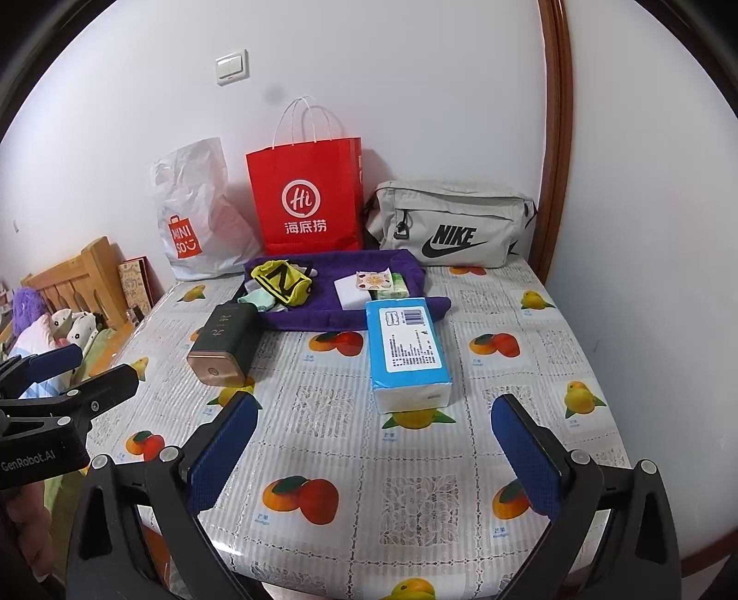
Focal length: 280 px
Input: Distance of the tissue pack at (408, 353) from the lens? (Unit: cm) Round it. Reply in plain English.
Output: The distance between the lens and the tissue pack at (408, 353) is 33 centimetres.
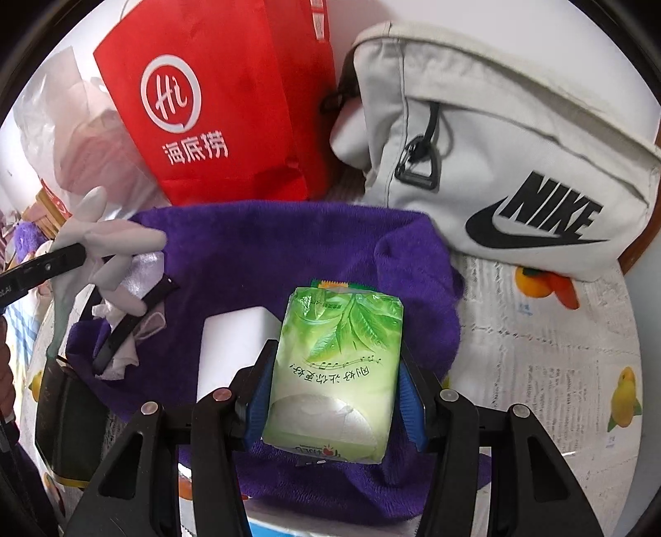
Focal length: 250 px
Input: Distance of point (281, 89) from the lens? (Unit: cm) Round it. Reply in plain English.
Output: The distance between the lens and point (281, 89) is 14 centimetres.
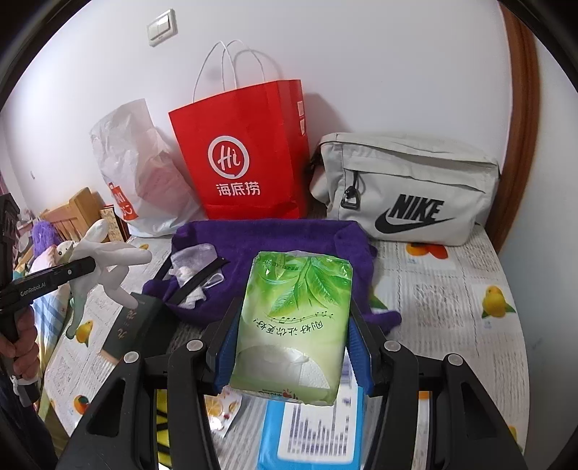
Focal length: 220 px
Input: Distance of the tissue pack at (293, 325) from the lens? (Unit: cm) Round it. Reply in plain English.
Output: The distance between the lens and the tissue pack at (293, 325) is 10 centimetres.
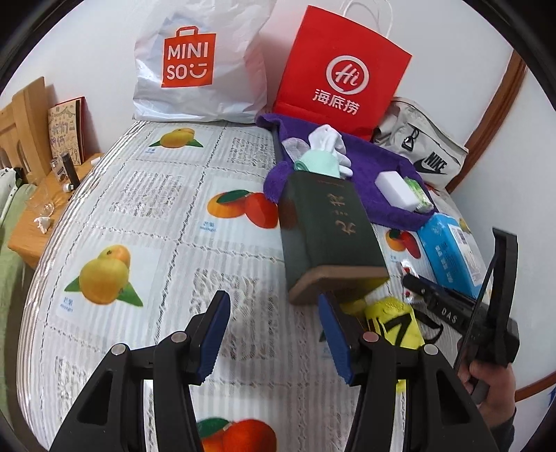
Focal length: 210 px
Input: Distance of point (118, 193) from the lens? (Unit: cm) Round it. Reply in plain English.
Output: The distance between the lens and point (118, 193) is 20 centimetres.
